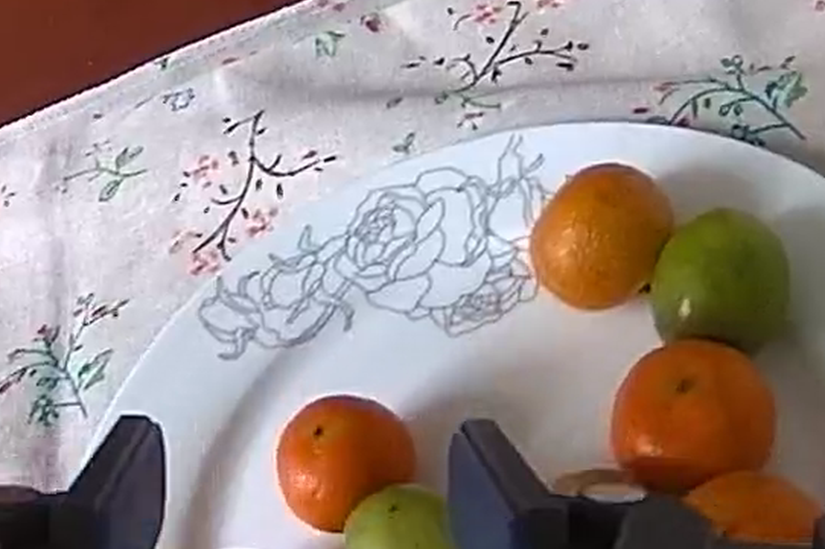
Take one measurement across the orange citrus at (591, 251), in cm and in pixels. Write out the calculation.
Physical size ~ 3.4 cm
Edges: (566, 306), (631, 168)
Size in pixels = sqrt((631 - 566)**2 + (306 - 168)**2) = 153 px
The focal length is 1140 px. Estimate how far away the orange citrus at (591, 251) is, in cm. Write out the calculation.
Distance from the camera = focal length * physical size / size in pixels = 1140 * 3.4 / 153 = 25.3 cm
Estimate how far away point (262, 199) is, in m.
0.336
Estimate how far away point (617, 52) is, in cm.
32.4
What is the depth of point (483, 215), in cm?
28.7
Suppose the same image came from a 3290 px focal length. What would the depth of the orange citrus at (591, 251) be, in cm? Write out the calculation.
Distance from the camera = focal length * physical size / size in pixels = 3290 * 3.4 / 153 = 73.1 cm
